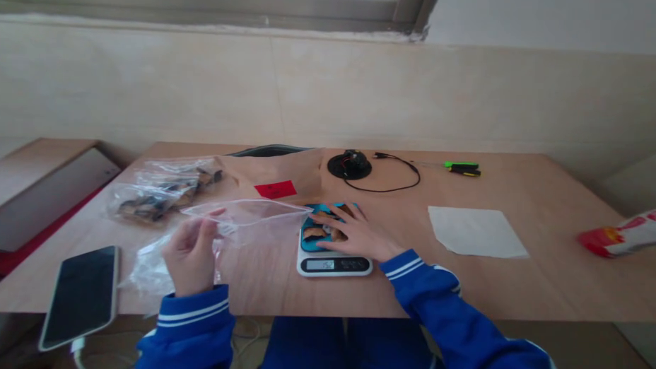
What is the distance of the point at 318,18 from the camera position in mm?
373

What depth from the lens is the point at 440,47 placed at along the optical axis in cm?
41.3

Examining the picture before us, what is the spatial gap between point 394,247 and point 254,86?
0.546 metres

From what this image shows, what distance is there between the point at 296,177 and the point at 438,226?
1.118 feet

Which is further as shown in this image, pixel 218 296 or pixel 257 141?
pixel 257 141

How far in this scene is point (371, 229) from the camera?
0.420m

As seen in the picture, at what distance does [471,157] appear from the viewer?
25.29 inches

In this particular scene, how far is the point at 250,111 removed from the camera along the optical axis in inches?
22.54

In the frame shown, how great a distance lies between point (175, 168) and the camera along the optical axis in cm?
52.6

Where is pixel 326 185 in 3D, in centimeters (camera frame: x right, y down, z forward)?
(-0.4, 0.2, 57.9)

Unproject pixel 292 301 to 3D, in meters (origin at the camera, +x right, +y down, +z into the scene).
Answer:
(-0.057, 0.248, 0.399)

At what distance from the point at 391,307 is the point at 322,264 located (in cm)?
13.4

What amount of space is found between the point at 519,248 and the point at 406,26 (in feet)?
2.046

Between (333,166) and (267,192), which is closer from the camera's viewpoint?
(267,192)

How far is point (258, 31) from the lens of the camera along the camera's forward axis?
39.5cm

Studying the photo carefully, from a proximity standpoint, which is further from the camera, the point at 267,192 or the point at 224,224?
the point at 267,192

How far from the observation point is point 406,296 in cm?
34.2

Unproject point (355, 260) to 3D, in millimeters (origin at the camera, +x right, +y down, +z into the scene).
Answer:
(50, 180, 435)

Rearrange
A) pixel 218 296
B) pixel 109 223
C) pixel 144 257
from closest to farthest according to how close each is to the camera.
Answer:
pixel 218 296 → pixel 144 257 → pixel 109 223

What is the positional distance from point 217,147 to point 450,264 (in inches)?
27.52

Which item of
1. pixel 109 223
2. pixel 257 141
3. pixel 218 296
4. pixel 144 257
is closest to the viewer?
pixel 218 296

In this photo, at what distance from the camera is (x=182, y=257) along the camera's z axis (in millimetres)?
275

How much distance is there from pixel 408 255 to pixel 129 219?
0.548 metres
